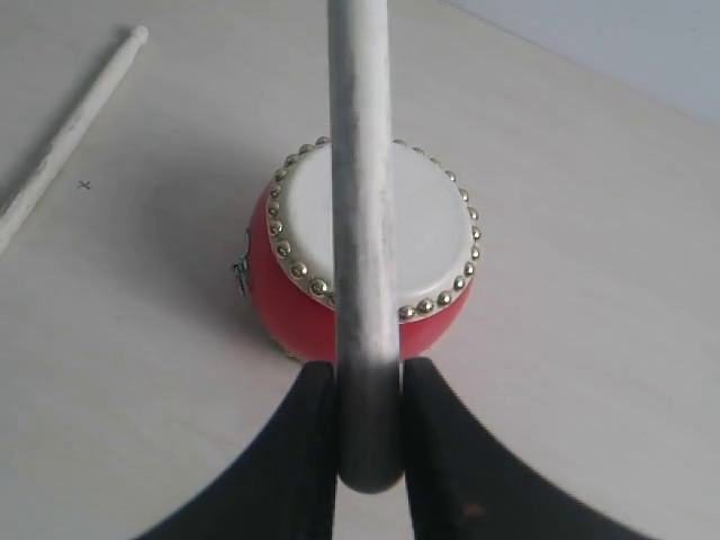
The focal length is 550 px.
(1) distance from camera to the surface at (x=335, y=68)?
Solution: Approximately 11.4 centimetres.
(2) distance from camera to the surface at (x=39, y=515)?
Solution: Approximately 28.4 centimetres.
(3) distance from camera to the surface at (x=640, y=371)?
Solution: Approximately 41.2 centimetres.
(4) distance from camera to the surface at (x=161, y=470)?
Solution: Approximately 30.6 centimetres.
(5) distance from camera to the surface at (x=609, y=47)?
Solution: Approximately 54.6 centimetres.
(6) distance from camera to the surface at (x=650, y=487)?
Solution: Approximately 36.7 centimetres.
